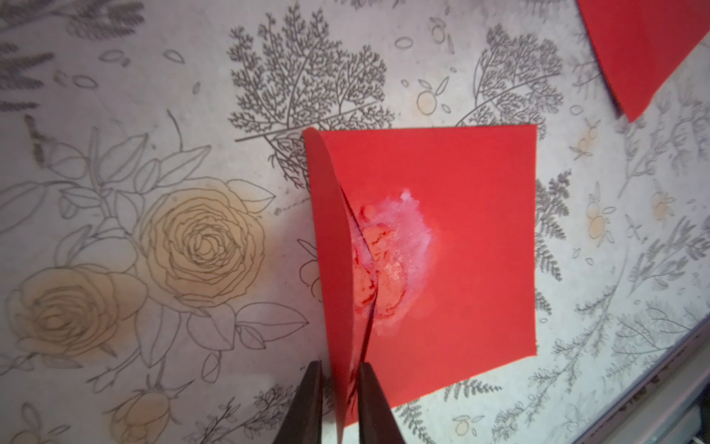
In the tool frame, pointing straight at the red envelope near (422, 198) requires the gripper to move up.
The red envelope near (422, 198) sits 71 mm from the gripper's fingertips.
